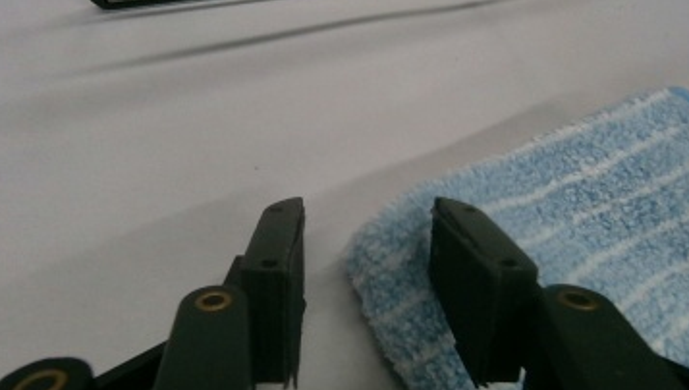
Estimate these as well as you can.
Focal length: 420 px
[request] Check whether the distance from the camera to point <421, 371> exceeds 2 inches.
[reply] yes
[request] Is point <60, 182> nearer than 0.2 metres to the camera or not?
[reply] yes
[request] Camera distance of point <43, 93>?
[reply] approx. 114 millimetres
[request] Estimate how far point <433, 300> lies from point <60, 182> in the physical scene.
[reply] approx. 98 millimetres
